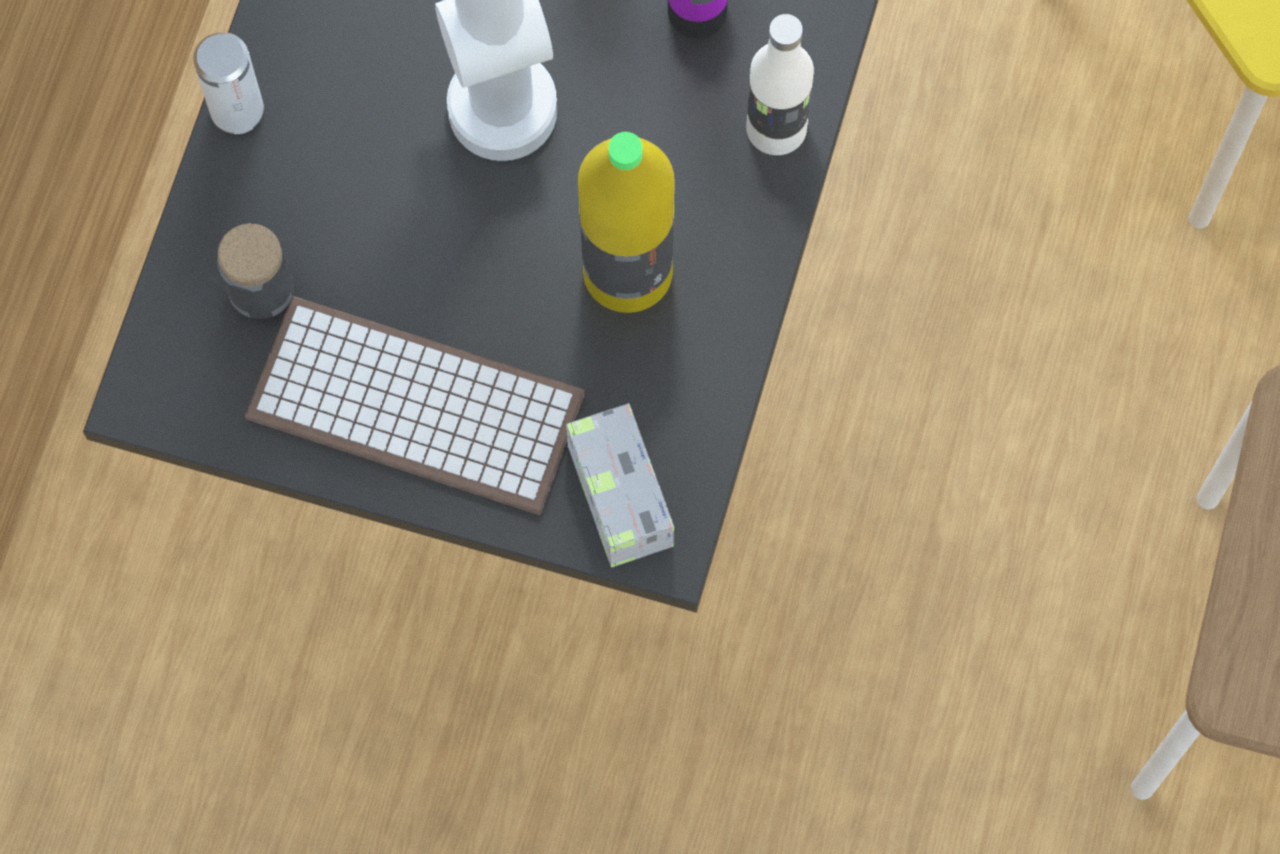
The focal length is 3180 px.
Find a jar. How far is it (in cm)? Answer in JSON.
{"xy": [255, 271], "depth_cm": 300.9}
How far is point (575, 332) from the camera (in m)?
3.10
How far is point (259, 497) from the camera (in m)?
3.99
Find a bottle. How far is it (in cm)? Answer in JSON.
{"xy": [626, 222], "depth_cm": 288.0}
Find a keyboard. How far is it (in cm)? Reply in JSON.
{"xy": [415, 405], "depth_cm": 305.9}
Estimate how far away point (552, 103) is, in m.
3.13
